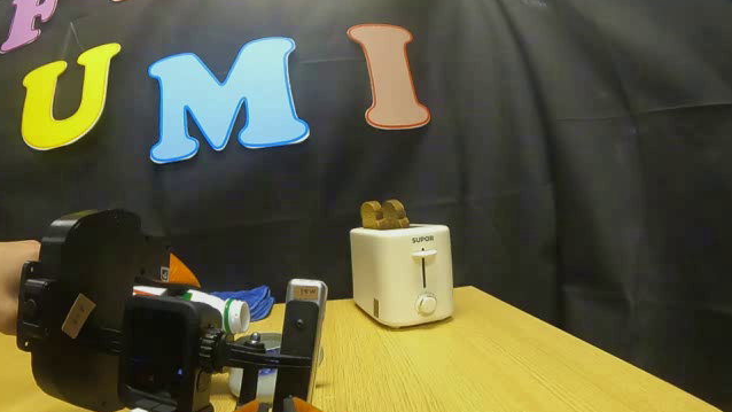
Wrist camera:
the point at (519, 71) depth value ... 82.9 centimeters
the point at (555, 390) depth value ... 27.8 centimeters
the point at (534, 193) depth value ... 77.7 centimeters
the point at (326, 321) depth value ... 59.4 centimeters
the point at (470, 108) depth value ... 82.3 centimeters
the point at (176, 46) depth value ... 72.6 centimeters
